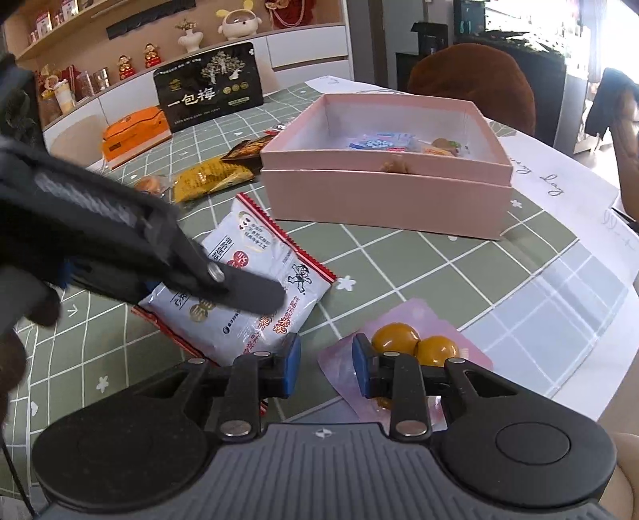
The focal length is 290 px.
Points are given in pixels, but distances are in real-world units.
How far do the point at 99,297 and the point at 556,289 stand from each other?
1.308ft

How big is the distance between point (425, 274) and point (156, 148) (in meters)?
0.570

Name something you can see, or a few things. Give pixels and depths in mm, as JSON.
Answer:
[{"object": "pink pouch", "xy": [414, 314], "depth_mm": 185}]

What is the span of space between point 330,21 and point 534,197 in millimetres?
1577

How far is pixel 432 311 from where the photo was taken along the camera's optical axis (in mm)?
184

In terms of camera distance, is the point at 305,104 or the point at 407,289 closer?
the point at 407,289

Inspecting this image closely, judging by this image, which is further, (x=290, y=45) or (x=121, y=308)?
(x=290, y=45)

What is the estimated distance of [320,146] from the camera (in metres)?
0.347

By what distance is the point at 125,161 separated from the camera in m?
0.501

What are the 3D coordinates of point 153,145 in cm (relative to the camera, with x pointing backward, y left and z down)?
(-52.6, 36.1, -26.6)

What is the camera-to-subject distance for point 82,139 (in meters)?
0.912

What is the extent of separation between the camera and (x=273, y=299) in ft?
0.431

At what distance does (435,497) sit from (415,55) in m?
2.512

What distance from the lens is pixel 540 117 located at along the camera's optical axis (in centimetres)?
133.5

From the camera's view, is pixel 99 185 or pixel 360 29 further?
pixel 360 29

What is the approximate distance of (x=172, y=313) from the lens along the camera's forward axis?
0.403 ft

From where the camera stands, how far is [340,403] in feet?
0.494

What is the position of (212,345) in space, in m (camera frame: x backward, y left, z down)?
(-0.133, 0.053, 0.036)
